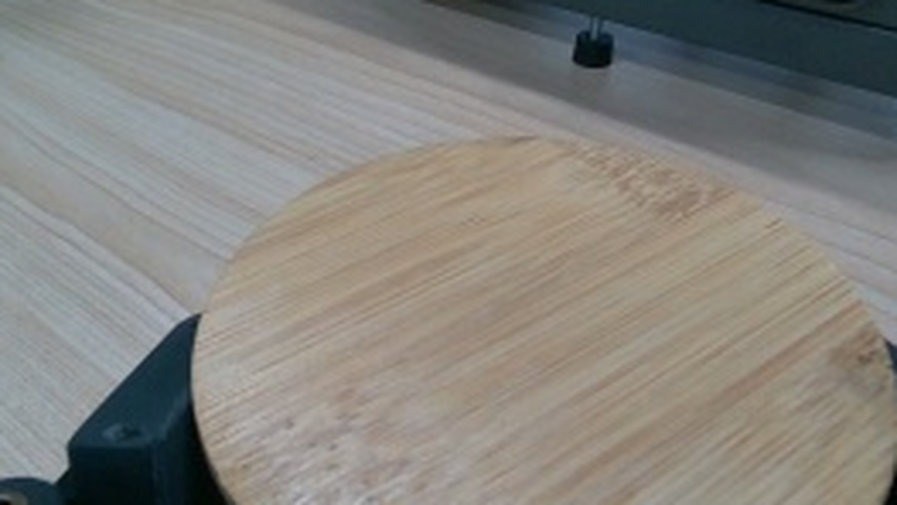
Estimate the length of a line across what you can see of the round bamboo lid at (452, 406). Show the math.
True size ≈ 6.6 cm
Edges: (196, 406), (895, 406)
Size in pixels = 895 − 196 = 699 px
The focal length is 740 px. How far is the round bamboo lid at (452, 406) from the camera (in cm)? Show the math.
Distance = focal length × true size ÷ size in pixels = 740 × 6.6 ÷ 699 = 7.0 cm
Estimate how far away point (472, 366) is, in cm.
7.2
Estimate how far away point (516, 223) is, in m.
0.09
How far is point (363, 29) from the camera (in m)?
0.33
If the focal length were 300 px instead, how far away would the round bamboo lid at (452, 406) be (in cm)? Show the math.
Distance = focal length × true size ÷ size in pixels = 300 × 6.6 ÷ 699 = 2.8 cm
